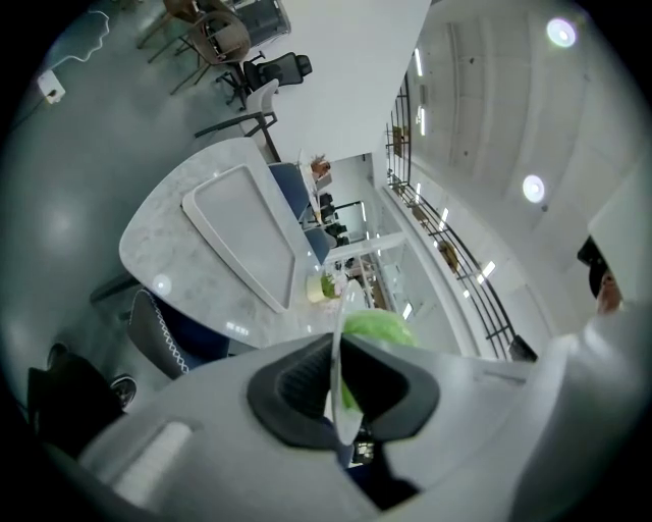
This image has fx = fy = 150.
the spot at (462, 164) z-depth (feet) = 12.7
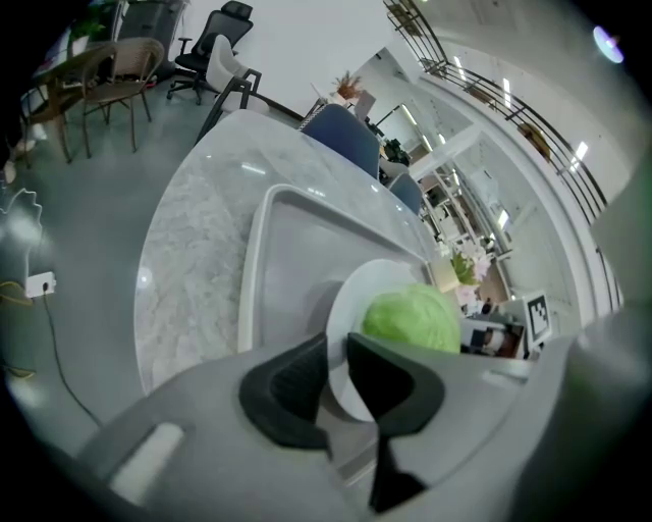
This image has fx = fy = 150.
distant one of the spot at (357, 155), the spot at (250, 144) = spot at (357, 155)
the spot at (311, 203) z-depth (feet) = 0.5
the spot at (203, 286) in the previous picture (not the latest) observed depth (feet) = 0.7
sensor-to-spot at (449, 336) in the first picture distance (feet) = 7.4
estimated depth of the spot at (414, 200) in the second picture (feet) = 2.6
